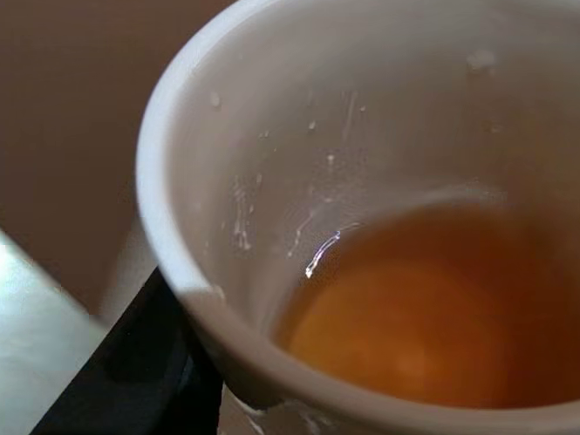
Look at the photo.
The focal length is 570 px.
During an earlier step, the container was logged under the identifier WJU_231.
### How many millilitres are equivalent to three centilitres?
30 millilitres

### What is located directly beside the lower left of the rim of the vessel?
A black gripper part

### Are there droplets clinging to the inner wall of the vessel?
Yes, there are

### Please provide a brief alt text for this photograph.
Pale cup containing amber liquid

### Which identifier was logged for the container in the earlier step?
The container was logged under the identifier WJU_231.

### Is the surface at (x=27, y=50) nearer the camera than the surface at (x=105, y=377) is? Format: JSON
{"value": false}

### Depth reading at the plain white cup at (x=459, y=185)? I need it in cm. Format: JSON
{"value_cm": 13.3}

